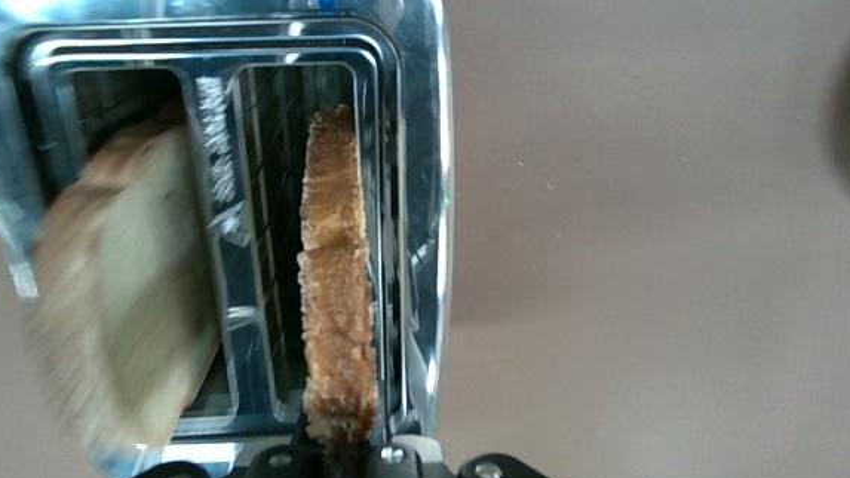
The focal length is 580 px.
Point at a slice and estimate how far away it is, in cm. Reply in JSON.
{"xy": [338, 281], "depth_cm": 12.5}
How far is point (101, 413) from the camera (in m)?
0.17
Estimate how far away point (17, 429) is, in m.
0.45
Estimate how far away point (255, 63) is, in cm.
17.2
